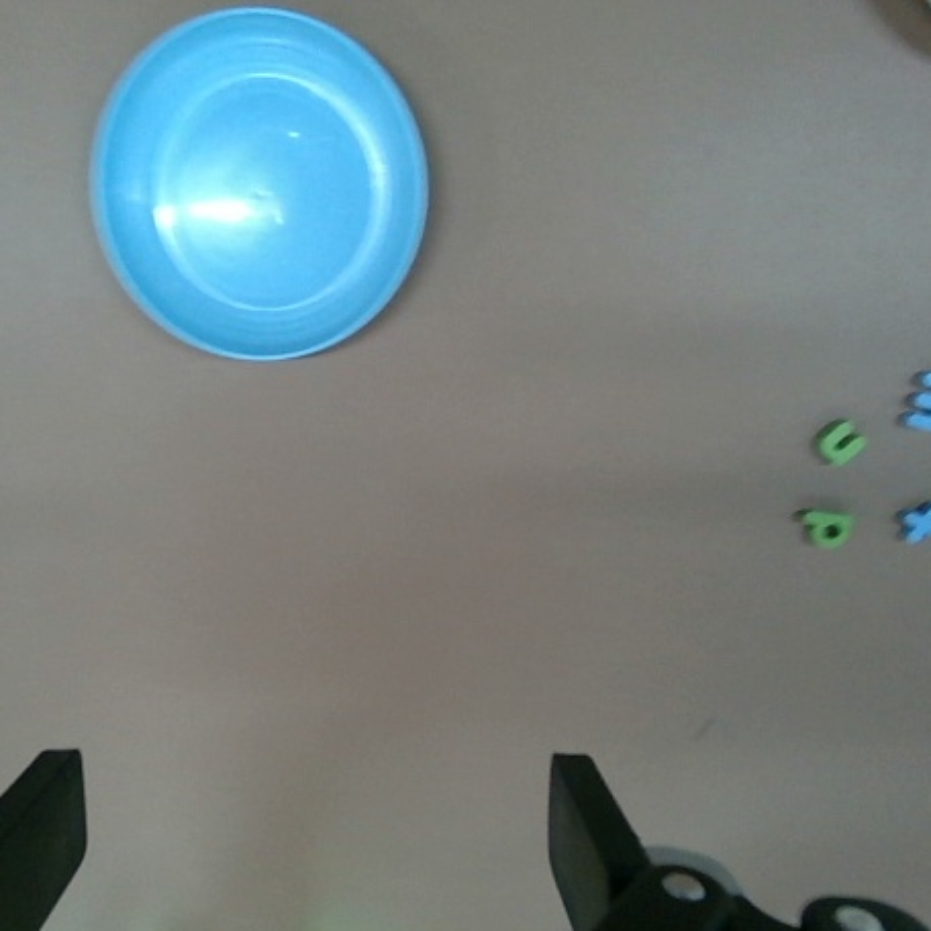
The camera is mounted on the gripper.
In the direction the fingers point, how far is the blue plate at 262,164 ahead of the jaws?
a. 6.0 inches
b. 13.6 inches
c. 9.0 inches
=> b.
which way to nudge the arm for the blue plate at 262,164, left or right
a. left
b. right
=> a.
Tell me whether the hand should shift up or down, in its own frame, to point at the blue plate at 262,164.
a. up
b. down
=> a.
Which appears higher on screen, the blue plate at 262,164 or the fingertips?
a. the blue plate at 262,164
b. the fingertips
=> a.
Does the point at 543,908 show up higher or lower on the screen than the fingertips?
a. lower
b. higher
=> a.
